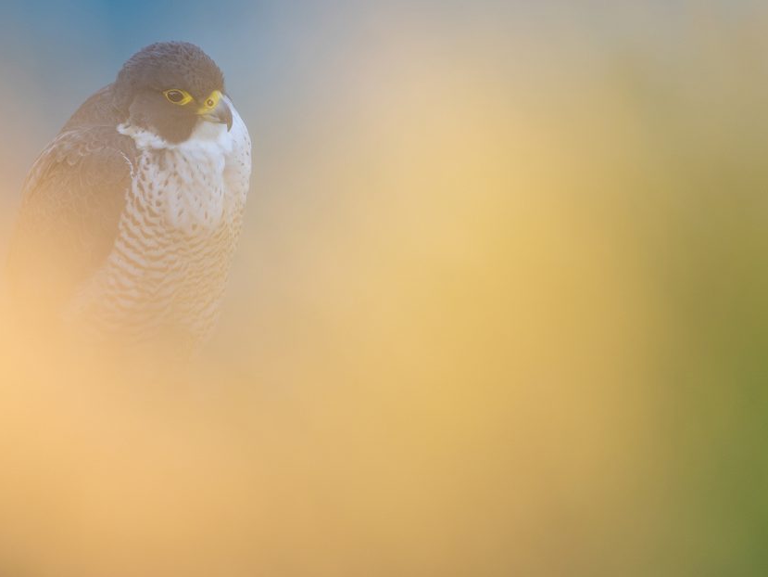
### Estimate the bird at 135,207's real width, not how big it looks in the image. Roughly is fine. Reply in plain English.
The width across the bird at 135,207 works out to 0.14 m.

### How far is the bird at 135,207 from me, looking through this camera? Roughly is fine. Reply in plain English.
Measured from the camera, the bird at 135,207 is 0.73 m away.

